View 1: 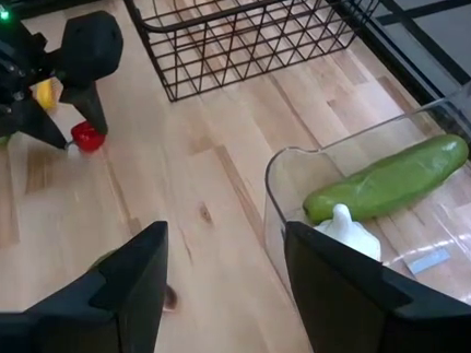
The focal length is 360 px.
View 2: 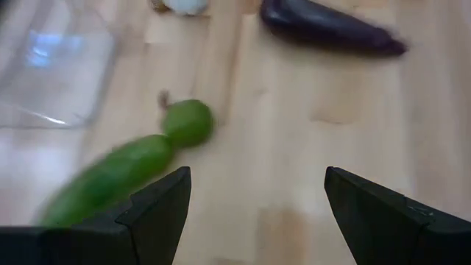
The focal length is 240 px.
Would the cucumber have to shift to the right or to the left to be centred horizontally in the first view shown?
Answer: left
